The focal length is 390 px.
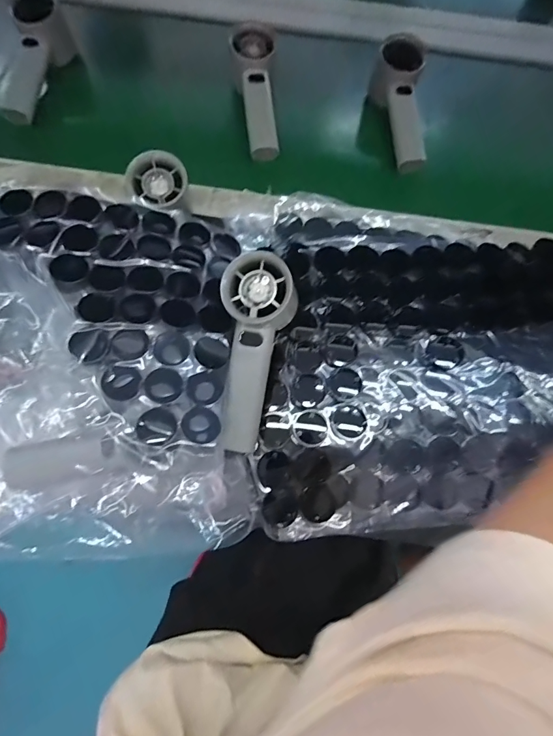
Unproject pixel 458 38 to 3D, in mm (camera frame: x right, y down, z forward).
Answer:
(273, -494, 589)

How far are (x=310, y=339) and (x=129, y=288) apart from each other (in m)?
0.162

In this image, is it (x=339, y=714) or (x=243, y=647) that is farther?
(x=243, y=647)

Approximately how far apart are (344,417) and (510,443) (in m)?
0.144

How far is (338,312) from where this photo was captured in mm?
368

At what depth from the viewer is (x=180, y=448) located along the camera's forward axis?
29.6cm

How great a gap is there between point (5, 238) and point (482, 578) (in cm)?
41.2

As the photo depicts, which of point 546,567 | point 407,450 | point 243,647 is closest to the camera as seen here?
point 546,567

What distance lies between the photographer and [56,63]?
50.6cm

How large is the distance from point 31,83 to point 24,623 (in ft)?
3.629

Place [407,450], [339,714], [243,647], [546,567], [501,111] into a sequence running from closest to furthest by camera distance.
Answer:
[339,714] < [546,567] < [407,450] < [243,647] < [501,111]

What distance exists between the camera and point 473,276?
1.234 ft

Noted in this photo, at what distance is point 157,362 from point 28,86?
1.355ft

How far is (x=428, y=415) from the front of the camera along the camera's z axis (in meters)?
0.345

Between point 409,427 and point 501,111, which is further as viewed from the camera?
point 501,111

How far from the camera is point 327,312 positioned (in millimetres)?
368

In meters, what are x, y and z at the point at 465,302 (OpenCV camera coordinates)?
(0.175, -0.061, 0.364)

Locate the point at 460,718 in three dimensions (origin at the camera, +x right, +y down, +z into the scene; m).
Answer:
(0.042, 0.081, 0.091)

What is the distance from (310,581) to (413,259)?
37.7 cm

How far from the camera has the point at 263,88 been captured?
458 mm

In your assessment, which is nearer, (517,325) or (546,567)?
(546,567)

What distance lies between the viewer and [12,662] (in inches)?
35.44

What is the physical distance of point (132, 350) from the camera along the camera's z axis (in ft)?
1.019
